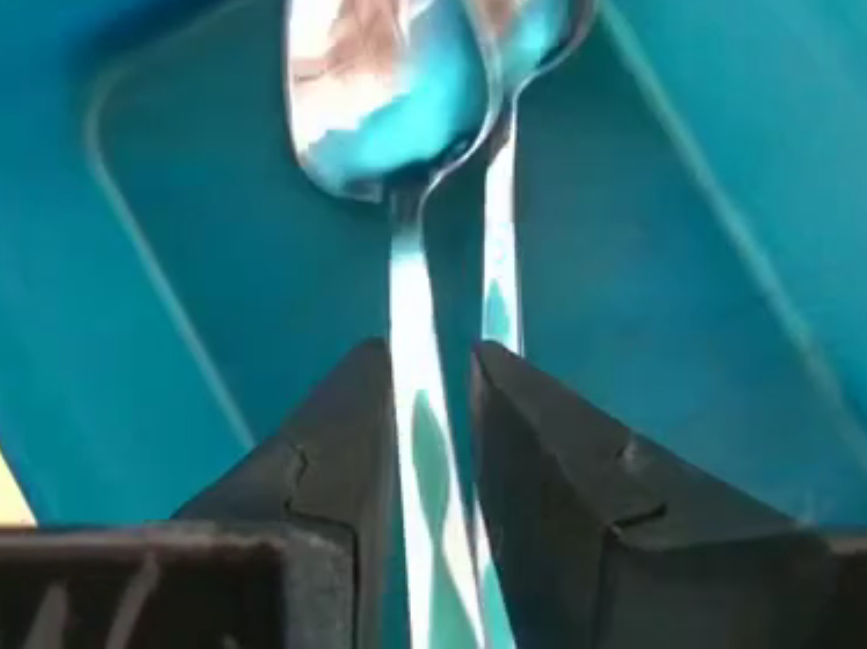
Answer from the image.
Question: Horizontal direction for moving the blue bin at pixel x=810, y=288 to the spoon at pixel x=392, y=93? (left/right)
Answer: left

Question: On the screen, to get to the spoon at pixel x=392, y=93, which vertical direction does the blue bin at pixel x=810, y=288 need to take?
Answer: up

